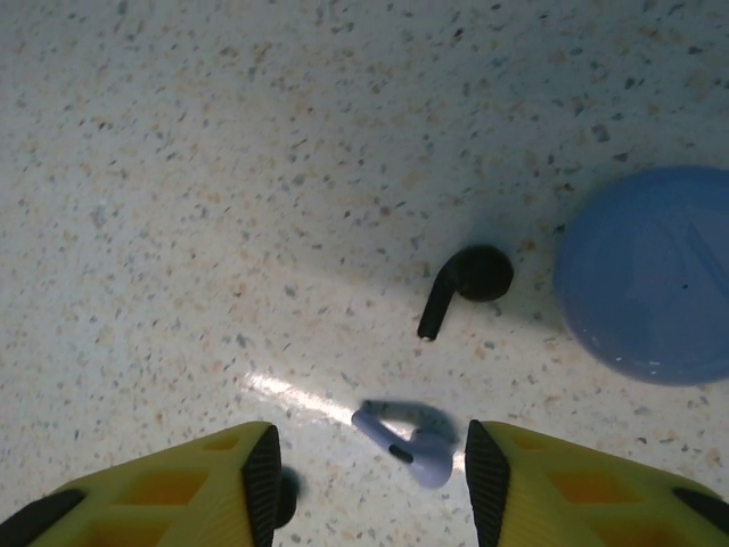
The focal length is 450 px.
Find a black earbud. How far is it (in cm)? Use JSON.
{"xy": [468, 285], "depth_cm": 11.7}
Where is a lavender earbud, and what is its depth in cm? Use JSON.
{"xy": [410, 445], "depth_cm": 12.7}
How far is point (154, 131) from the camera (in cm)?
15.1
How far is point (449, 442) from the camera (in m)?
0.13
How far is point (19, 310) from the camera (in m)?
0.19
